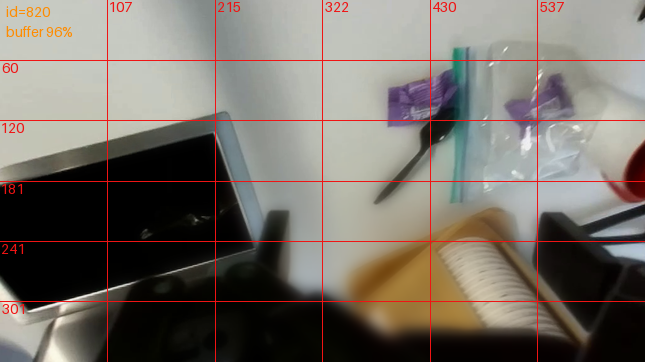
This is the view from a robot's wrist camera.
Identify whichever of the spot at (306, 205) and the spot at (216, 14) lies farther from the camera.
The spot at (306, 205).
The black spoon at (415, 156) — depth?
Around 494 mm.
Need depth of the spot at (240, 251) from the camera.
Around 522 mm.
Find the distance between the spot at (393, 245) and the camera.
Around 567 mm.
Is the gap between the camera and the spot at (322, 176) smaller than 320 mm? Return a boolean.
False
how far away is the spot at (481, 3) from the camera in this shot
Around 418 mm.
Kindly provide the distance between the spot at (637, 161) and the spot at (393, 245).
Around 276 mm.
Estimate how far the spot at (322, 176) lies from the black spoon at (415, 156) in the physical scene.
Around 102 mm.
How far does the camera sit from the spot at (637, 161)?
Around 477 mm.
